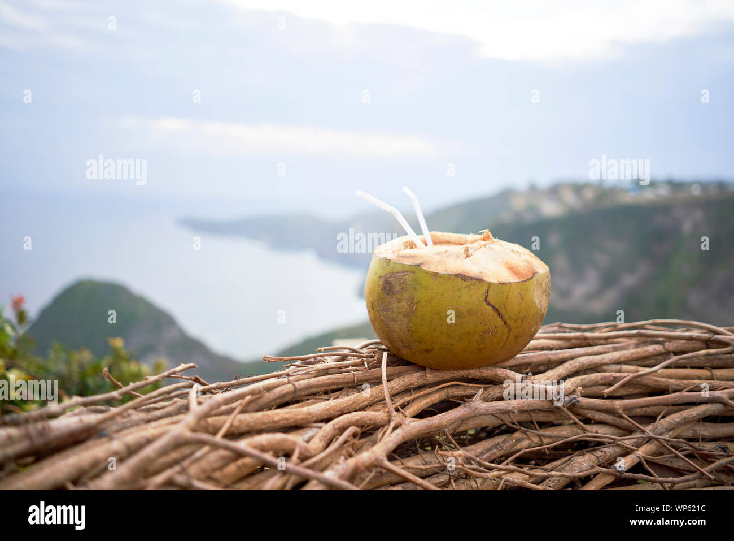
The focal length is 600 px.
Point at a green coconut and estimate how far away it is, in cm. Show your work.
Location: (455, 299)
Endpoints: (365, 298), (547, 299)
Size in pixels = sqrt((547 - 365)^2 + (299 - 298)^2) = 182 px
Actual size: about 18.0 cm
Depth = focal length * actual size / size in pixels = 600 * 18.0 / 182 = 59.3 cm
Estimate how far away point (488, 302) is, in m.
0.573
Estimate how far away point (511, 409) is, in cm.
59.9
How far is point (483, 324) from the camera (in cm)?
57.6
